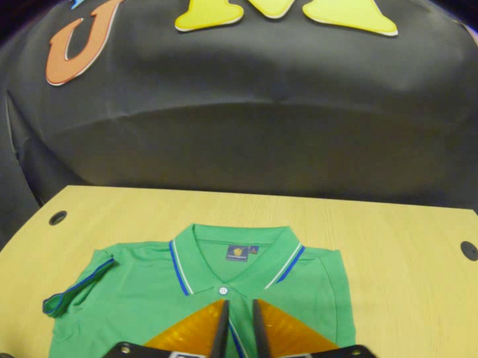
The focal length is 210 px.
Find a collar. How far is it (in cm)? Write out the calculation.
Pixel: (268, 270)
Opposite edges: (173, 259), (294, 262)
Apparent span = sqrt((294 - 173)^2 + (262 - 259)^2) = 121 px
Actual span ≈ 15.8 cm
Depth = focal length * actual span / apparent span = 210 * 15.8 / 121 = 27.4 cm
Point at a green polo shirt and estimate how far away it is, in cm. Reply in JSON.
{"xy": [147, 282], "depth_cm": 23.3}
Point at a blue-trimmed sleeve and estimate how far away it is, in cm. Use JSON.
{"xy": [103, 255], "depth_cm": 25.5}
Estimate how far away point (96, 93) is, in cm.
29.0
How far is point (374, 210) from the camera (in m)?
0.343
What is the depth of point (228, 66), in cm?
24.6
